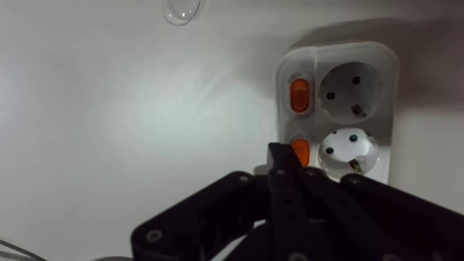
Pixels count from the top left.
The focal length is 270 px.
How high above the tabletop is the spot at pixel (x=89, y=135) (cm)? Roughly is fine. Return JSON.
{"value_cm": 0}
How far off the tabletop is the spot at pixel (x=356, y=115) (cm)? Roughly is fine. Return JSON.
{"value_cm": 3}
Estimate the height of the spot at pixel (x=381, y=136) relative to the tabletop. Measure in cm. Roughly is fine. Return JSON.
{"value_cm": 3}
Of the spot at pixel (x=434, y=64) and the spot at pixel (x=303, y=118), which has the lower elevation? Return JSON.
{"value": "spot at pixel (x=434, y=64)"}
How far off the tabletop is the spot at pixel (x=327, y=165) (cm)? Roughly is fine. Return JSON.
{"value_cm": 4}
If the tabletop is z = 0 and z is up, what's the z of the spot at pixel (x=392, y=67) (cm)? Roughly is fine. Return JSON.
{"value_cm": 3}
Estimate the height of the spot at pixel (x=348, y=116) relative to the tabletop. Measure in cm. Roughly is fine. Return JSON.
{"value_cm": 3}
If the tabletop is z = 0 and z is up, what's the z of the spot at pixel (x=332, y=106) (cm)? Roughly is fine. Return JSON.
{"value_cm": 3}
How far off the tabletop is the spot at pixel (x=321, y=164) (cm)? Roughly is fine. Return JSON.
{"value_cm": 4}
